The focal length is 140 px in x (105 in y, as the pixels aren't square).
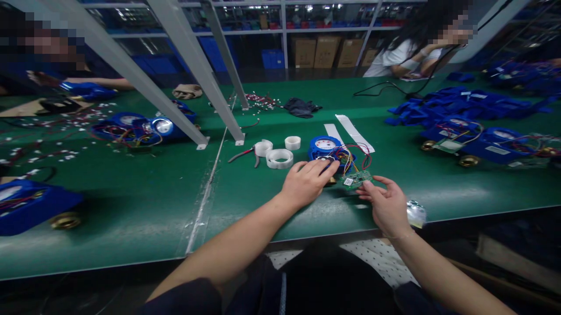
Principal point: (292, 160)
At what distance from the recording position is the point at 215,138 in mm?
549

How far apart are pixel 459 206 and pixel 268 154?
0.528 metres

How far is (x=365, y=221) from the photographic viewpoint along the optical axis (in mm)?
343

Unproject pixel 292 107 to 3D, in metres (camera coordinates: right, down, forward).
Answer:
(-0.002, -0.341, 0.656)

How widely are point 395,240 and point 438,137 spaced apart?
45.8cm

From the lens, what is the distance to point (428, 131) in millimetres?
463

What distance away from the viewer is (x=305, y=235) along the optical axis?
29.9 cm

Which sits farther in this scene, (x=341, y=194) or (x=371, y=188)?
(x=341, y=194)

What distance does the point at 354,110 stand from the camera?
687 mm

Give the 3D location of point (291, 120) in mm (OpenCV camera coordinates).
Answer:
(-4, -244, 629)

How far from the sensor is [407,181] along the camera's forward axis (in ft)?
1.318

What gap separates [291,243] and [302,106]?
711 mm

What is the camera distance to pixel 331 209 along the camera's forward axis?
337 mm

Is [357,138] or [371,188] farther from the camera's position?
[357,138]

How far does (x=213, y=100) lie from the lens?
354 millimetres

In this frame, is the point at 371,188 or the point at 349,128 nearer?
the point at 371,188

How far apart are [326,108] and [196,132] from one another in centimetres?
59.3

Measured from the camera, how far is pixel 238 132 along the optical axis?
1.606 ft

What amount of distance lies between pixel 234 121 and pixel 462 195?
28.24 inches

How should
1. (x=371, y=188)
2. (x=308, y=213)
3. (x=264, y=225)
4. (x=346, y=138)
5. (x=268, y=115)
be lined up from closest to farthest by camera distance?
(x=264, y=225) < (x=371, y=188) < (x=308, y=213) < (x=346, y=138) < (x=268, y=115)

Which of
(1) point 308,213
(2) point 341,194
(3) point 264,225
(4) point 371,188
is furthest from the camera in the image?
(2) point 341,194

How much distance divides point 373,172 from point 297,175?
0.924 ft

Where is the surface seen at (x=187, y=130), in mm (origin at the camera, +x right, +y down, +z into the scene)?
(-340, -126, 439)
